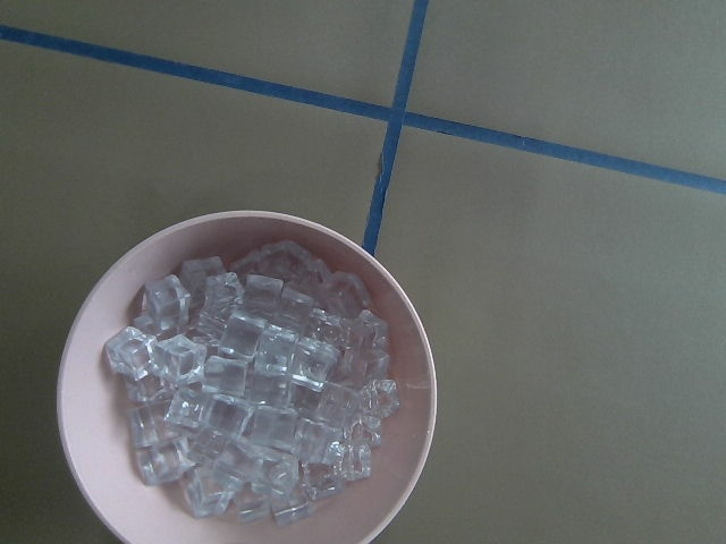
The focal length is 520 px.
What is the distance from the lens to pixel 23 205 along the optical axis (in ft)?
1.227

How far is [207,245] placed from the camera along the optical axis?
318mm

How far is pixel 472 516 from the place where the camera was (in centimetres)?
38.0

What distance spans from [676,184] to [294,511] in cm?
35.6

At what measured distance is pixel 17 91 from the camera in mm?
375

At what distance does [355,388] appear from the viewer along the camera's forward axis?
0.339 meters

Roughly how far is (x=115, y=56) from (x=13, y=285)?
0.180 m

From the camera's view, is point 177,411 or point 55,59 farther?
point 55,59

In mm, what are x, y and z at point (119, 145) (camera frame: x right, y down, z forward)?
(-176, -90, 377)

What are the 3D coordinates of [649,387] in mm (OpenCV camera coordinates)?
(210, 86, 386)

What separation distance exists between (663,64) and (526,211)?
0.498ft

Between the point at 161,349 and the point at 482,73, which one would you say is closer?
the point at 161,349

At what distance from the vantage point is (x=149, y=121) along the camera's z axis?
0.378m

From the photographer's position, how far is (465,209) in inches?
15.12

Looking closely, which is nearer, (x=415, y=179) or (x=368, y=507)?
(x=368, y=507)

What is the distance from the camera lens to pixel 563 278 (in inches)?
15.17

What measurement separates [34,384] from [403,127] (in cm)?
32.2

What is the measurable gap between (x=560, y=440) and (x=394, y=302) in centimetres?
18.3

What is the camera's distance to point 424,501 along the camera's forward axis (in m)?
0.379

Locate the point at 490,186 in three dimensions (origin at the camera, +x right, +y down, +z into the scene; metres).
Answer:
(0.093, -0.062, 0.385)

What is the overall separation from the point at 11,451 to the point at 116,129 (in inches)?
9.48
